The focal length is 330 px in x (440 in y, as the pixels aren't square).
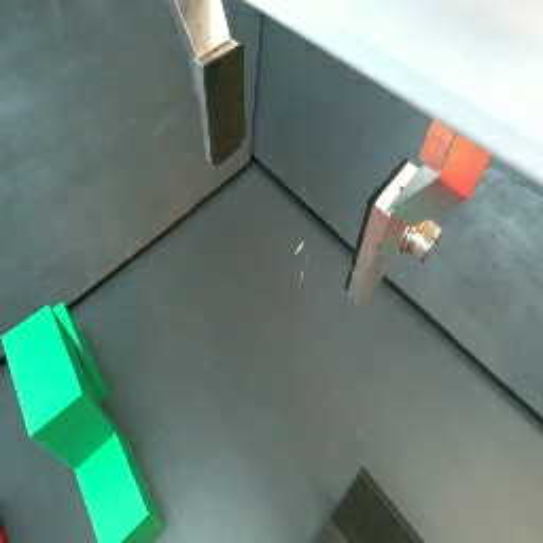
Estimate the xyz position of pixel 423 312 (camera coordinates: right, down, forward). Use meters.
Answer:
(0.161, 0.030, 0.338)

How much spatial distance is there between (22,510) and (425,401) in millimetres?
338

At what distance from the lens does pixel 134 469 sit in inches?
9.53

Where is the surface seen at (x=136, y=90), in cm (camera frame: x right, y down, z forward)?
(-13.9, -14.9, 35.7)

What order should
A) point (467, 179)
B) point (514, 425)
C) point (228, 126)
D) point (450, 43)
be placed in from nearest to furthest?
point (450, 43) → point (467, 179) → point (228, 126) → point (514, 425)

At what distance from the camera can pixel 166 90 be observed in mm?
374

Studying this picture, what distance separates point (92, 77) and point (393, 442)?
1.270ft

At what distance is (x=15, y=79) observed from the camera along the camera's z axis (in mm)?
302

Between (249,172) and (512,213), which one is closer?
(512,213)

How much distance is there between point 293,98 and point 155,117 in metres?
0.160

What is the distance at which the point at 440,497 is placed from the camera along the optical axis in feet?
0.855

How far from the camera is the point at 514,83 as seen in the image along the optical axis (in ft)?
0.188

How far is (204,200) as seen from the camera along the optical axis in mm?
413

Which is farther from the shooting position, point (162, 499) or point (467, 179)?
point (162, 499)

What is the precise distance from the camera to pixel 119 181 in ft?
1.152

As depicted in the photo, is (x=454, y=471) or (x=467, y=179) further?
(x=454, y=471)

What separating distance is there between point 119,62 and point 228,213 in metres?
0.166

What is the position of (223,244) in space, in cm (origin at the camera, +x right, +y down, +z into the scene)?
(-4.7, -2.5, 38.0)

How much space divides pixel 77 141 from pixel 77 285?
108mm

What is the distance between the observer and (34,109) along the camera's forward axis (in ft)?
1.017

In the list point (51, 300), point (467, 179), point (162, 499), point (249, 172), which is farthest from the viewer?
point (249, 172)

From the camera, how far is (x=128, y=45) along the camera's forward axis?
1.151ft

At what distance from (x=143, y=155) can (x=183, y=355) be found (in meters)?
0.172
